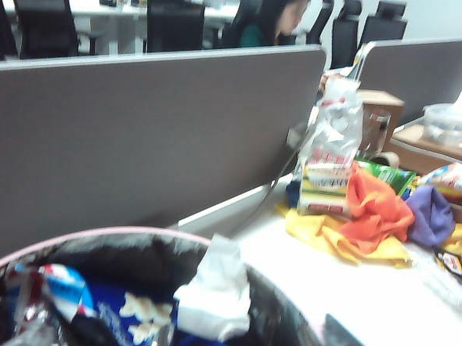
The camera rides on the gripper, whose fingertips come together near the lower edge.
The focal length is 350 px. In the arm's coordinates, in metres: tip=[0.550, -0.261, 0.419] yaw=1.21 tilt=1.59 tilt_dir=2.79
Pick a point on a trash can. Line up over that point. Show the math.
Trash can: at (158, 258)
Spot straight below the gripper: below the picture
Gap right in the picture ≈ -0.029 m
Gap up in the picture ≈ 0.159 m
Picture right, in the arm's axes = (cos(yaw), sin(yaw)) = (cos(1.21), sin(1.21)) = (0.353, 0.936)
Picture up, in the arm's axes = (-sin(yaw), cos(yaw)) = (-0.936, 0.353)
Move = gap right * picture right + gap up * picture up = -0.029 * (0.353, 0.936) + 0.159 * (-0.936, 0.353) = (-0.159, 0.029) m
New position = tip + move = (0.550, -0.261) + (-0.159, 0.029) = (0.391, -0.232) m
Distance to move = sqrt((-0.159)^2 + 0.029^2) = 0.162 m
Lined up before moving (within 0.02 m)? 0.162 >= 0.02, so no
